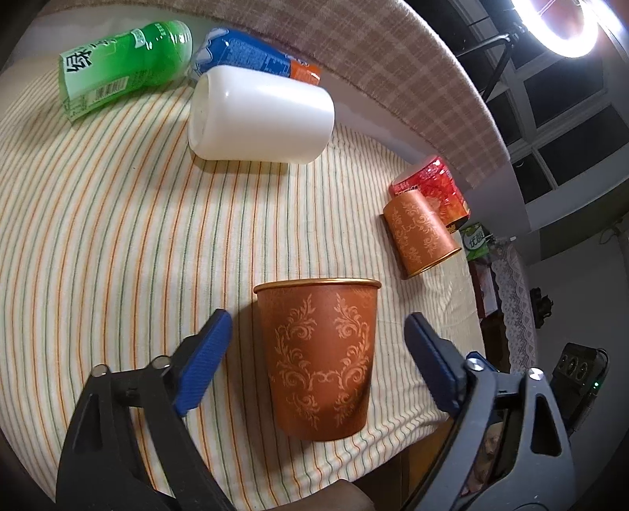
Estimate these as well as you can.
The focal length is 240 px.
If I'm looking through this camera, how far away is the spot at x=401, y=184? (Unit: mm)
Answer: 293 millimeters
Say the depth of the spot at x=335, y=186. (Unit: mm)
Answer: 249 millimeters
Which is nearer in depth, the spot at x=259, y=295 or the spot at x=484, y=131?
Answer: the spot at x=259, y=295
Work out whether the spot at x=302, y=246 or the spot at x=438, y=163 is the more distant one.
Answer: the spot at x=438, y=163
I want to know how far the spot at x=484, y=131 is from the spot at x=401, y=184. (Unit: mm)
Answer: 238 millimeters
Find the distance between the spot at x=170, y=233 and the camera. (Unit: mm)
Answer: 133 millimeters
